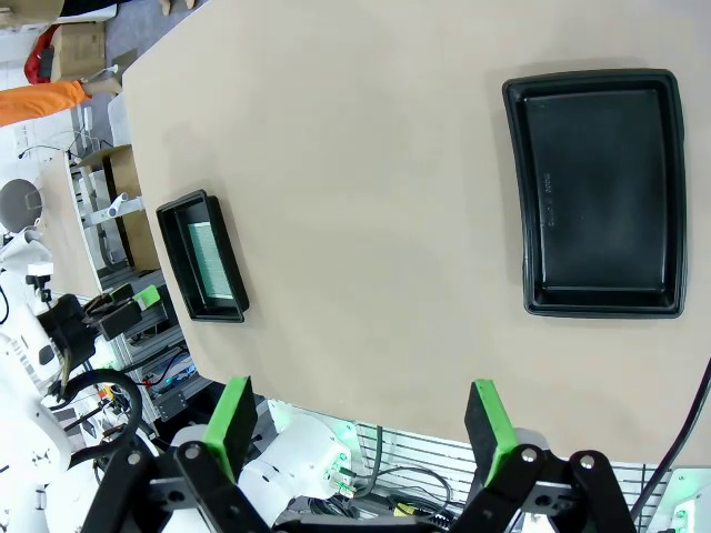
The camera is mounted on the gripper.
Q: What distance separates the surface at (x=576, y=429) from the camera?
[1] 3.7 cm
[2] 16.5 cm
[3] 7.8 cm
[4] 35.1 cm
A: 4
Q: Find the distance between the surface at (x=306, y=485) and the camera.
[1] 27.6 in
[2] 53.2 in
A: 1
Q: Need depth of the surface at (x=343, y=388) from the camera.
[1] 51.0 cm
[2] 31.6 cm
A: 1
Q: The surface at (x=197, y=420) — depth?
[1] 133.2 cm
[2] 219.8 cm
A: 2
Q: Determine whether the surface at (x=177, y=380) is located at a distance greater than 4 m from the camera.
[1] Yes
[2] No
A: 2
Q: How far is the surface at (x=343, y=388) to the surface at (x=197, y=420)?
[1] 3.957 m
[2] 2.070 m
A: 2
